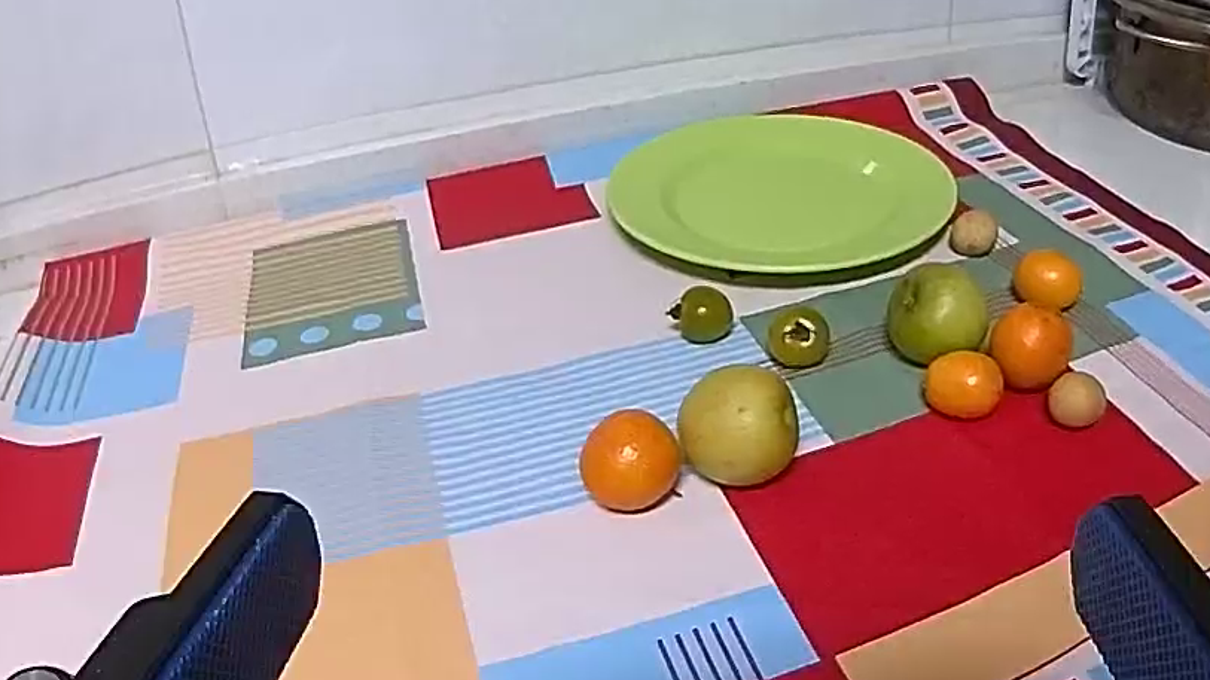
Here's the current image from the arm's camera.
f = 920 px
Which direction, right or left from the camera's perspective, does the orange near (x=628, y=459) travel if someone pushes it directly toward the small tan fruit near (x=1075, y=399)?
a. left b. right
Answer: b.
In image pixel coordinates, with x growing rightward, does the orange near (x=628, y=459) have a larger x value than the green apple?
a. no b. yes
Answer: a.
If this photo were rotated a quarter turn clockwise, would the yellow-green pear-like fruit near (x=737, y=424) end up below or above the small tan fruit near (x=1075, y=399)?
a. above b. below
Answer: a.
